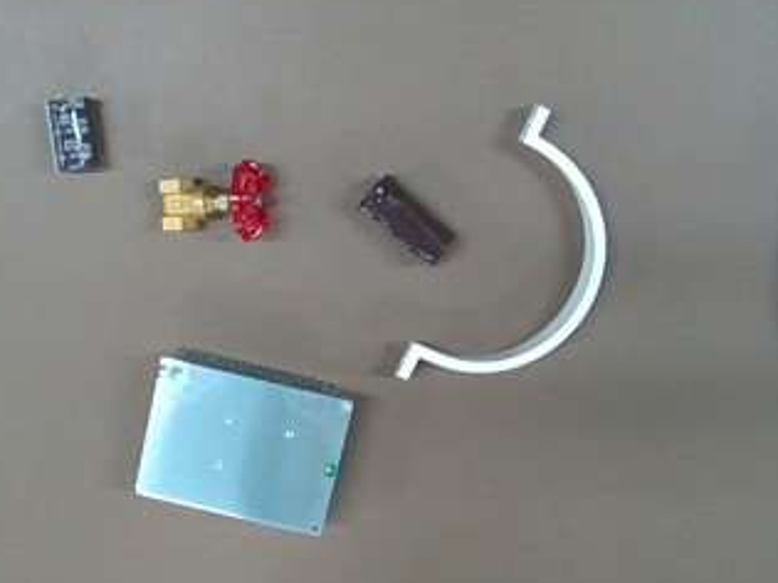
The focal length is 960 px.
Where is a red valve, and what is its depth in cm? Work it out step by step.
Pixel: (250, 201)
Opposite edges: (251, 161), (251, 240)
Size in the image = 240 - 161 = 79 px
Real size ≈ 5.0 cm
Depth = focal length · real size / size in the image = 960 · 5.0 / 79 = 60.8 cm
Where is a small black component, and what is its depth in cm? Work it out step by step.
Pixel: (389, 206)
Opposite edges: (370, 187), (443, 251)
Size in the image = √((443 - 370)² + (251 - 187)²) = 97 px
Real size ≈ 6.3 cm
Depth = focal length · real size / size in the image = 960 · 6.3 / 97 = 62.4 cm
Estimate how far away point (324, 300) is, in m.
0.66
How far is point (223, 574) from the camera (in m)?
0.69
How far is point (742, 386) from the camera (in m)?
0.65
